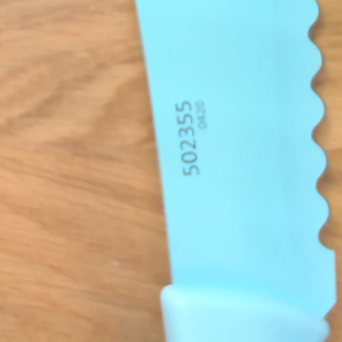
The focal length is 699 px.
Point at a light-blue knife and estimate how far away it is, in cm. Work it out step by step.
Location: (226, 66)
Edges: (151, 93), (313, 78)
Span in the image = √((313 − 151)² + (93 − 78)²) = 163 px
True span ≈ 3.2 cm
Distance from the camera = focal length × true span / span in the image = 699 × 3.2 / 163 = 13.7 cm
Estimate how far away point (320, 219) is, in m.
0.137
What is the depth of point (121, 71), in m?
0.143
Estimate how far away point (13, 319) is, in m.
0.141
